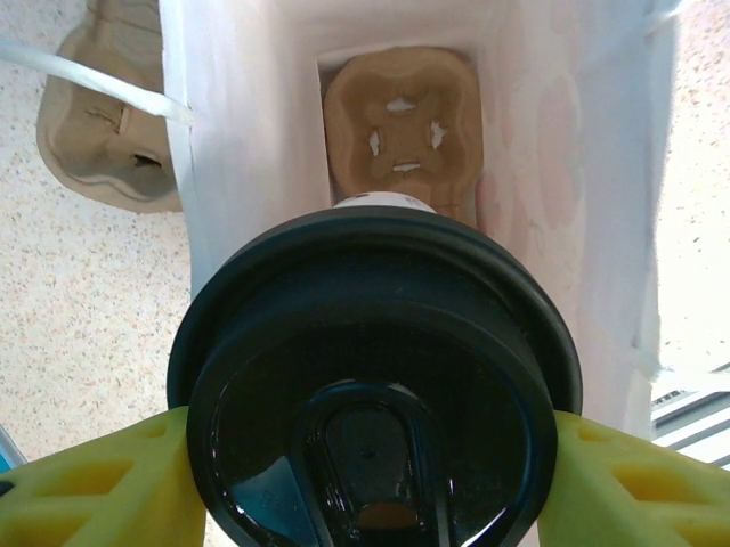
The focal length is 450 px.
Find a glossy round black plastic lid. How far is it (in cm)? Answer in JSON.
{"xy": [371, 405], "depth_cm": 8.4}
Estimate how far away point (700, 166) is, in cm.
33.7
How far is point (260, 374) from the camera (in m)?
0.083
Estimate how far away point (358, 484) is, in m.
0.090
